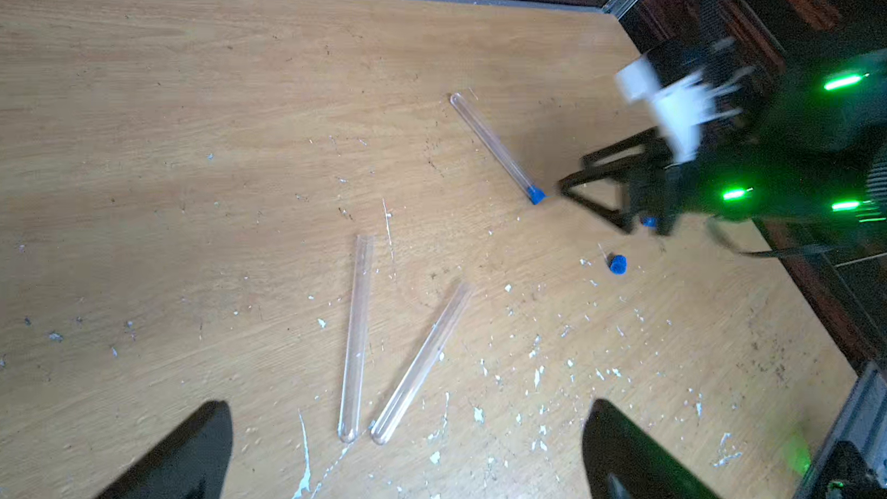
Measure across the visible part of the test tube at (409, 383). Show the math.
Real size ≈ 14.8 cm
Edge pixels: (375, 442), (469, 285)
Apparent size = √((469 - 375)² + (442 - 285)²) = 183 px
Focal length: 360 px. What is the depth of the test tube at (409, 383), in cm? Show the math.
Depth = focal length × real size / apparent size = 360 × 14.8 / 183 = 29.1 cm
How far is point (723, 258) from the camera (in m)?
0.551
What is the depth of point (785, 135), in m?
0.259
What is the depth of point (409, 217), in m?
0.361
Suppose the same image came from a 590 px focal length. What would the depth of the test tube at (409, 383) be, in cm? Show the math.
Depth = focal length × real size / apparent size = 590 × 14.8 / 183 = 47.7 cm
